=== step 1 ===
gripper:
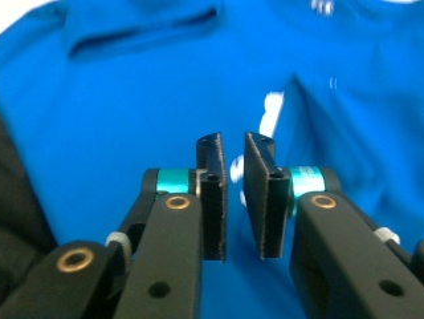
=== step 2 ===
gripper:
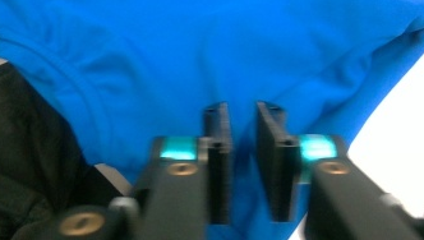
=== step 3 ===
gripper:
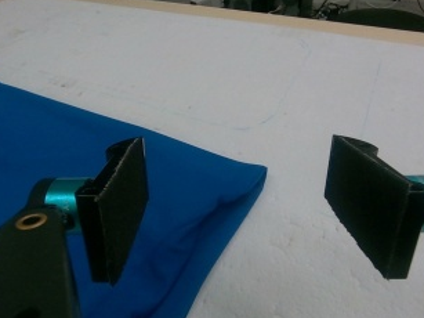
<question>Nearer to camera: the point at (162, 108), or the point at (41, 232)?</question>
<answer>point at (41, 232)</answer>
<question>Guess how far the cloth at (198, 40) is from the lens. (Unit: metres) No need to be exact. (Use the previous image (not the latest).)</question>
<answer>0.19</answer>
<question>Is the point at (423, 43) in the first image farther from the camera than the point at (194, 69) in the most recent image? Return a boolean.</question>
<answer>False</answer>
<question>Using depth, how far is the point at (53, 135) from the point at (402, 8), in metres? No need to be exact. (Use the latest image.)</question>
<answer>2.27</answer>
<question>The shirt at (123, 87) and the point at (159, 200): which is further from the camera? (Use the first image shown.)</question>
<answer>shirt at (123, 87)</answer>
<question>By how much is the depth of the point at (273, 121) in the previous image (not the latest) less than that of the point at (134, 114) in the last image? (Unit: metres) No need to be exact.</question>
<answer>0.18</answer>
